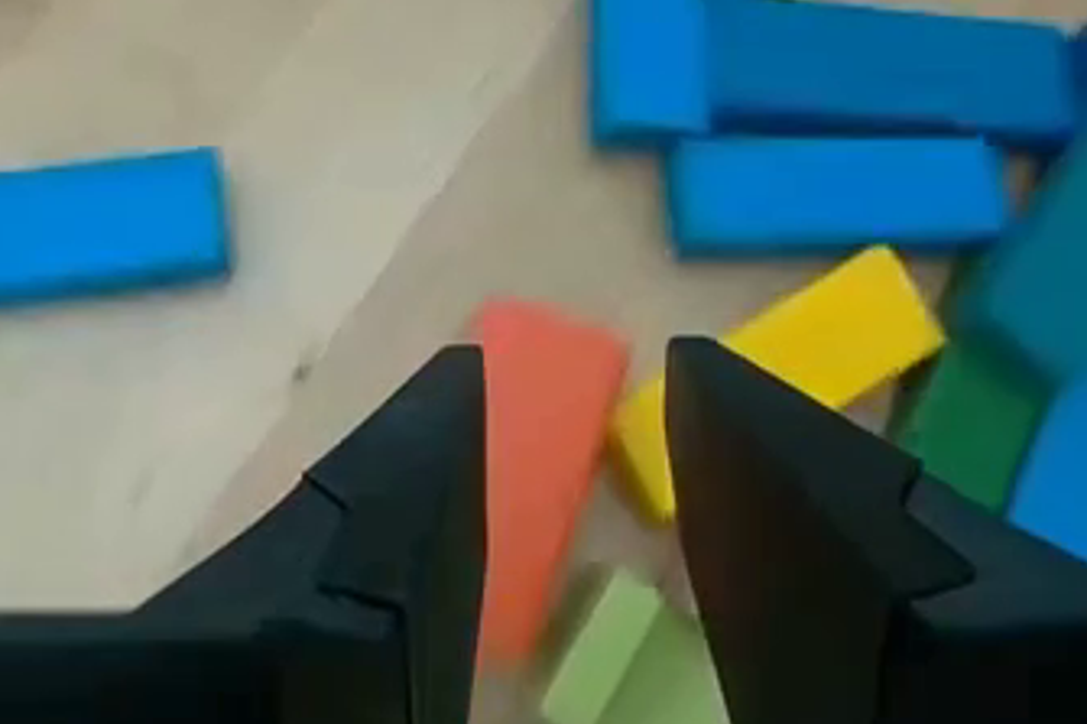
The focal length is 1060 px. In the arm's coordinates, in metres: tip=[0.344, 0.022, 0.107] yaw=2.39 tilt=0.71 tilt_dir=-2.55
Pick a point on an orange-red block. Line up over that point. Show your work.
Orange-red block: pixel (556, 355)
Spot straight below the gripper: (412, 499)
Gap right in the image ~ 0.023 m
Gap up in the image ~ 0.024 m
Image right, in the arm's axes = (cos(yaw), sin(yaw)) = (cos(2.39), sin(2.39)) = (-0.731, 0.683)
Image up, in the arm's axes = (-sin(yaw), cos(yaw)) = (-0.683, -0.731)
Move = gap right * image right + gap up * image up = 0.023 * (-0.731, 0.683) + 0.024 * (-0.683, -0.731) = (-0.033, -0.002) m
New position = tip + move = (0.344, 0.022) + (-0.033, -0.002) = (0.311, 0.020) m
Length of the move = sqrt((-0.033)**2 + (-0.002)**2) = 0.033 m
Lined up already (within 0.02 m)? 0.033 >= 0.02, so no
